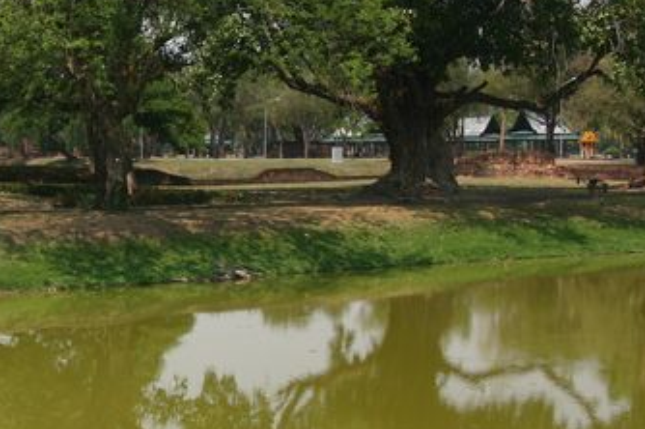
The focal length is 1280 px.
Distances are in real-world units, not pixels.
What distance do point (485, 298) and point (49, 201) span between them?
43.1 ft

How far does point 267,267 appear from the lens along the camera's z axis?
25352mm

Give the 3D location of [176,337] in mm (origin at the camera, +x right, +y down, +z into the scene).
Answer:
(-2067, 1743, 18007)

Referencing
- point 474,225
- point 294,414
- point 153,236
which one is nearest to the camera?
point 294,414

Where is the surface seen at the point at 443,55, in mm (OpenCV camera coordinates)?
(3017, -4038, 33112)

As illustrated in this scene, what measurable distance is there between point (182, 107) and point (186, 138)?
1886mm

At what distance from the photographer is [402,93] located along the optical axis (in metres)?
34.7

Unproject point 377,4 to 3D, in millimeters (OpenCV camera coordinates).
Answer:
(1154, -4508, 27932)

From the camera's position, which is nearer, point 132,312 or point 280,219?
point 132,312

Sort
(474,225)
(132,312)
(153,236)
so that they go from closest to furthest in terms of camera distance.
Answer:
(132,312) < (153,236) < (474,225)

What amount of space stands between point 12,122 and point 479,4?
13070 millimetres

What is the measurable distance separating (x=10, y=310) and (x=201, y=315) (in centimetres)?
311

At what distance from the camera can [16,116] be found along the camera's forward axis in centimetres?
3304

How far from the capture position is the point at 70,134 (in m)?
62.0

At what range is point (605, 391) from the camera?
14722 mm

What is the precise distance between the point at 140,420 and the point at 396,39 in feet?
54.4

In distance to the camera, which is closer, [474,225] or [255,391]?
[255,391]

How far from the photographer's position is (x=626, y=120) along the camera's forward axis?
172 ft

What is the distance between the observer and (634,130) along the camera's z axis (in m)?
53.6

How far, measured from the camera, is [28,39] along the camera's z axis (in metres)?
22.7

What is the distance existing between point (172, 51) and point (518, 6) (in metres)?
8.85

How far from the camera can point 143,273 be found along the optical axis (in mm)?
23643

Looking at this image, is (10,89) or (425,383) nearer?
(425,383)
